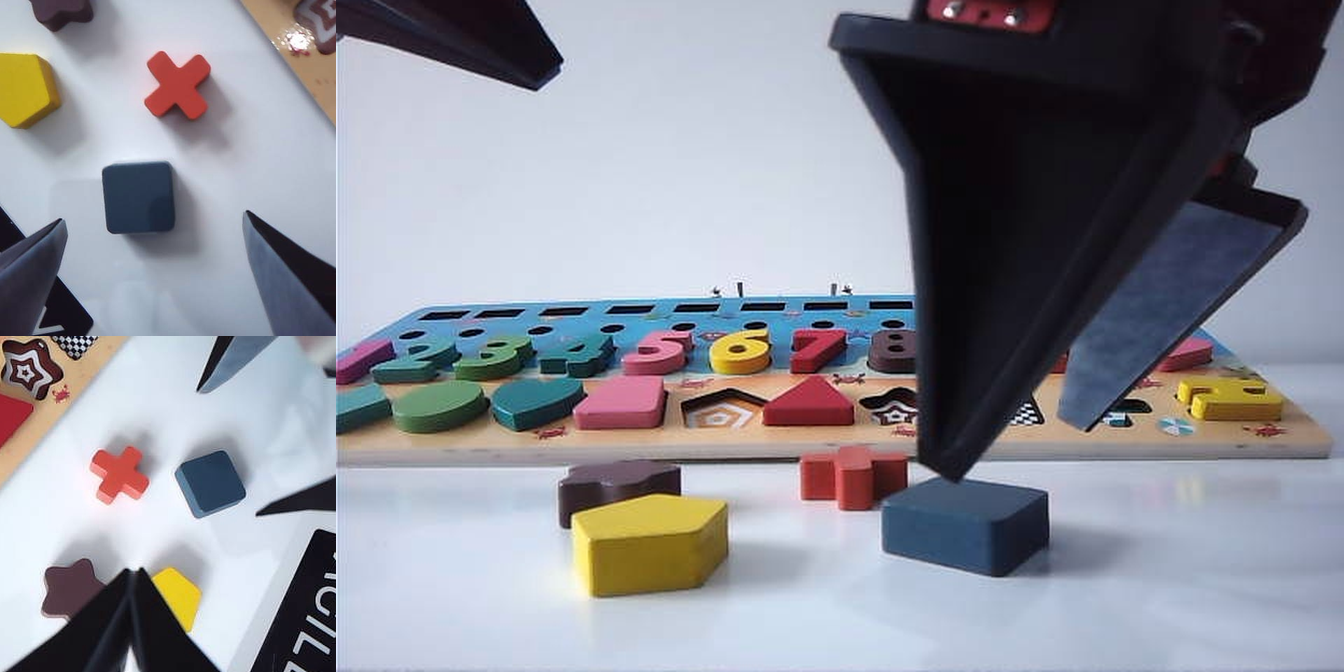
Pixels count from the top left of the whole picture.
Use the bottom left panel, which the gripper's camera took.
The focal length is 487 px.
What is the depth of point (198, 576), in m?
0.325
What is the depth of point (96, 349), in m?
0.340
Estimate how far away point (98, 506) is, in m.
0.318
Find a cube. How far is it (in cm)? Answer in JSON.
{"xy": [209, 481], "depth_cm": 33.1}
